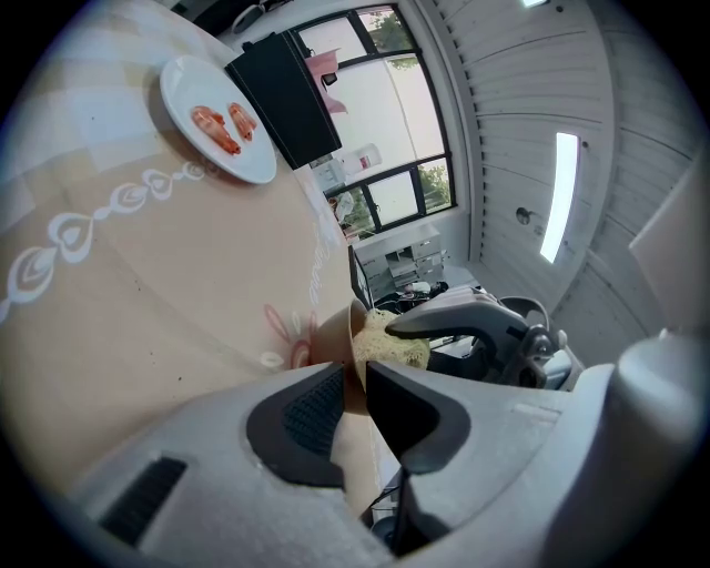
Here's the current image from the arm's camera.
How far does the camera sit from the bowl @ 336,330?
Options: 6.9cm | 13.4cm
13.4cm
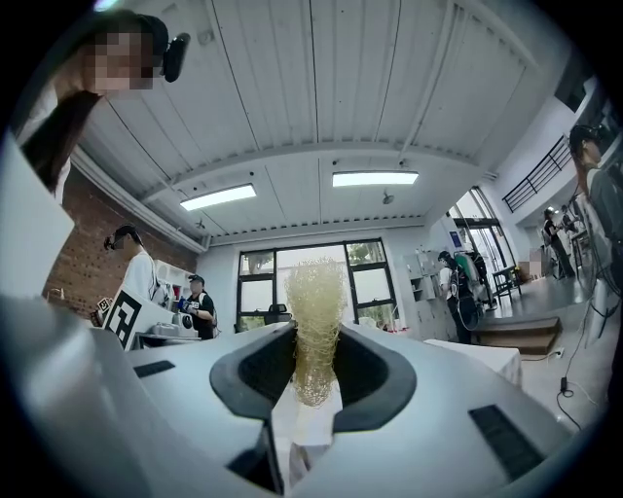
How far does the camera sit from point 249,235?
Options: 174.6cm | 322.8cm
322.8cm
